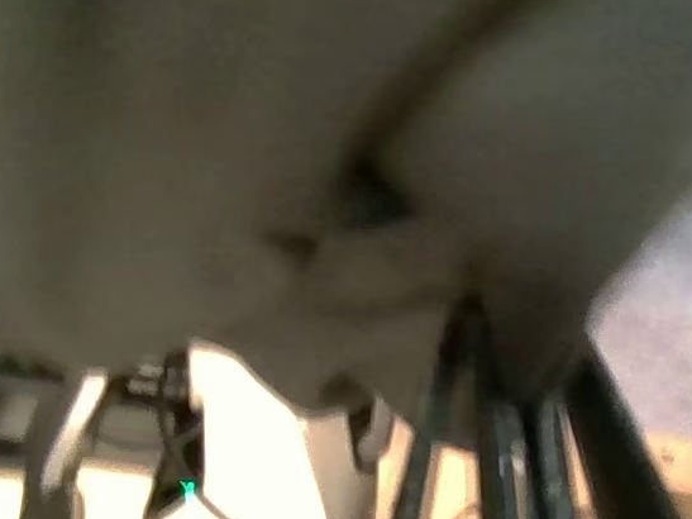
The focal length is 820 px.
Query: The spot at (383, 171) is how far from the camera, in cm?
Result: 11.5 cm
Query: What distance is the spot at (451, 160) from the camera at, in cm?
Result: 10.7 cm
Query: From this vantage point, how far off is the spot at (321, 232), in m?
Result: 0.125 m
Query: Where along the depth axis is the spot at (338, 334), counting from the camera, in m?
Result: 0.137 m
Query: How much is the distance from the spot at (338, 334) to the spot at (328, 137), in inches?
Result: 1.5 in
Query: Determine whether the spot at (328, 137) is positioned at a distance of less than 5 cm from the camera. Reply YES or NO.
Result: NO
